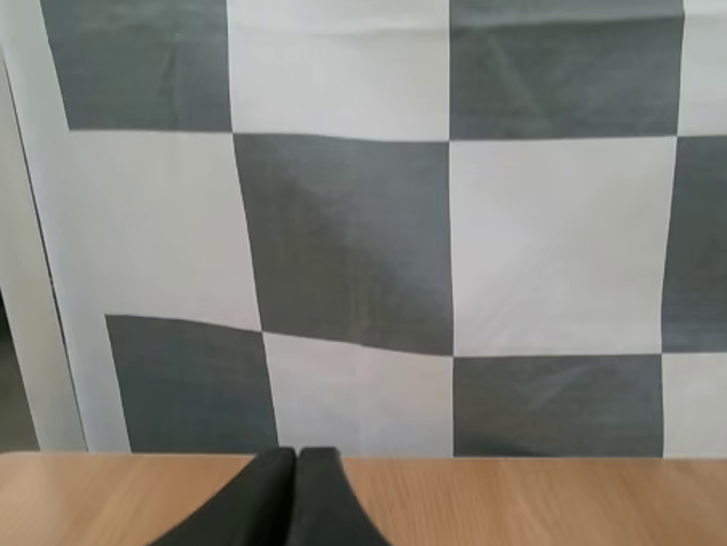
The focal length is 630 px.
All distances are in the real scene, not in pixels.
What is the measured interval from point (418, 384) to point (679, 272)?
20.6 cm

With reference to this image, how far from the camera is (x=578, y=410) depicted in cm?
45.7

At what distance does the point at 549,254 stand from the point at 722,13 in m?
0.193

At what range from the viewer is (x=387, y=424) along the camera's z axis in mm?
488

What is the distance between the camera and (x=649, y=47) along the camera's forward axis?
0.428 metres

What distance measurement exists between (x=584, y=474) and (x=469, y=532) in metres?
0.108

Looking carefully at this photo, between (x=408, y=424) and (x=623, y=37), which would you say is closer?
(x=623, y=37)

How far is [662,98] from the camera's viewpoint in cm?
43.1

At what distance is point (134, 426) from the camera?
57.3 centimetres

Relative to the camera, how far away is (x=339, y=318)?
1.552 feet

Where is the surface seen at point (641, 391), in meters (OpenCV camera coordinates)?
(0.206, 0.088, 0.455)

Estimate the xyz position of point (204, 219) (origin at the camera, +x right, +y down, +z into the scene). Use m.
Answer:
(-0.118, -0.040, 0.471)

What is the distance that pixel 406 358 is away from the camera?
0.468m

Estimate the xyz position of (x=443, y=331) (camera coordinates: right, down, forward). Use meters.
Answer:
(0.059, 0.044, 0.460)

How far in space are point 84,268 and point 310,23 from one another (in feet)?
0.916

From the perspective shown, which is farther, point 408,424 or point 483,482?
point 408,424

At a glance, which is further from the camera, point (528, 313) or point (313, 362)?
point (313, 362)

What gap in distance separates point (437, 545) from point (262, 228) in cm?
24.8

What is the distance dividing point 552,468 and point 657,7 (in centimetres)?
32.5

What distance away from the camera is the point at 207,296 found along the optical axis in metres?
0.503

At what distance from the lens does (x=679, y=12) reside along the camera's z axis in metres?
0.423
